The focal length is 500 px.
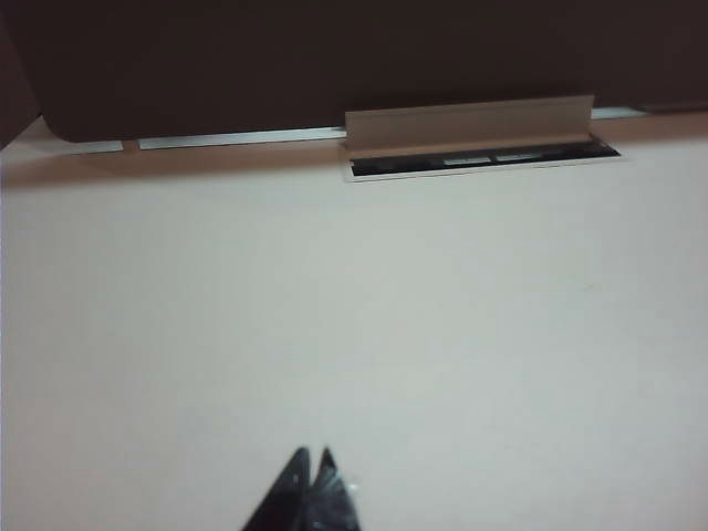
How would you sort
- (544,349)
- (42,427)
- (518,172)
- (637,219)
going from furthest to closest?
1. (518,172)
2. (637,219)
3. (544,349)
4. (42,427)

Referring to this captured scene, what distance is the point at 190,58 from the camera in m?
0.677

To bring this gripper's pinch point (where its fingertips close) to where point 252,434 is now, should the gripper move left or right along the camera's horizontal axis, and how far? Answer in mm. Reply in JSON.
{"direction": "left", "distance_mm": 66}

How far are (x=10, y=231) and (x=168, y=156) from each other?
23.9 cm

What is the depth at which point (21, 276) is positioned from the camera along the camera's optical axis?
1.645 ft

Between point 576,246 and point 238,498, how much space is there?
401mm

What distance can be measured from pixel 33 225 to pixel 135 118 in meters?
0.221

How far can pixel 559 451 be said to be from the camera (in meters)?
0.327

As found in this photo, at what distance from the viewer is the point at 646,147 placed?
724mm

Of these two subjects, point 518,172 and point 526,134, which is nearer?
point 518,172

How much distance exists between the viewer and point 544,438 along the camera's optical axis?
33.5cm

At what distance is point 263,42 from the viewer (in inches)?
26.58

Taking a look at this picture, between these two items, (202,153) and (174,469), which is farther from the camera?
(202,153)

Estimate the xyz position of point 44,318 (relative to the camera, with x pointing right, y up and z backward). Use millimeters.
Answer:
(-283, -46, -448)

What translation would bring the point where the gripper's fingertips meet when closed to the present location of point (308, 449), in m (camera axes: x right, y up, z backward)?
(-0.027, -0.083, -0.237)

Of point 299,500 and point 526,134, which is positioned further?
point 526,134

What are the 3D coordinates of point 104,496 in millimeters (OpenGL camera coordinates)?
(-158, -140, -308)

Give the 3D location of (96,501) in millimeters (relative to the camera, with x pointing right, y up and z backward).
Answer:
(-161, -142, -305)

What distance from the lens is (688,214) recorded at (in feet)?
1.870

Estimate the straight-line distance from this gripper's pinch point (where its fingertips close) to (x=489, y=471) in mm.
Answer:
254

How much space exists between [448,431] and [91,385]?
26.8 centimetres

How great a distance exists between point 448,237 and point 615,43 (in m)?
0.443

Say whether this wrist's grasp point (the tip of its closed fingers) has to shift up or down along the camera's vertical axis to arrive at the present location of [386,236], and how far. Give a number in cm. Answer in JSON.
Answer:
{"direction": "up", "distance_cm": 7.1}

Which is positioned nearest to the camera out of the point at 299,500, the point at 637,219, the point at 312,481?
the point at 299,500

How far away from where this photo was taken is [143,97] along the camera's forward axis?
2.312ft

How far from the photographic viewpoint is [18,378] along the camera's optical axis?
15.33 inches

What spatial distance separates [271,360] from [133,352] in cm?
11.5
